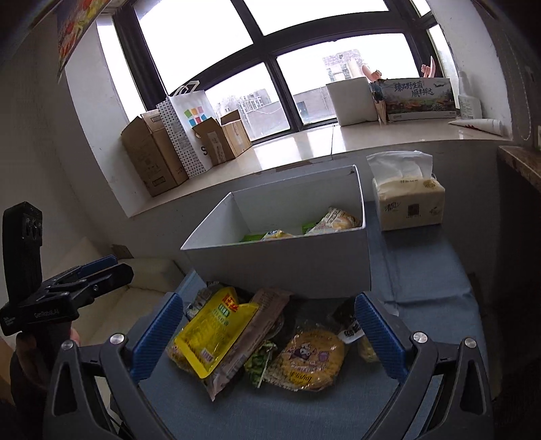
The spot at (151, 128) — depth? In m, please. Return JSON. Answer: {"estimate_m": 0.719}
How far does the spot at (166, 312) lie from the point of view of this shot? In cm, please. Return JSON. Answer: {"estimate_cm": 8.6}
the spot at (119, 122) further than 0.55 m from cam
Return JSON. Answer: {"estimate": true}
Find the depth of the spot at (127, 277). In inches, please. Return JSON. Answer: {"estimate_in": 5.9}
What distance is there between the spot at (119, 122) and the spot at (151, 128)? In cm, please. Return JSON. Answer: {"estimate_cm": 29.5}
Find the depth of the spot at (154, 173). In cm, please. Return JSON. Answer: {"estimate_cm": 85.9}
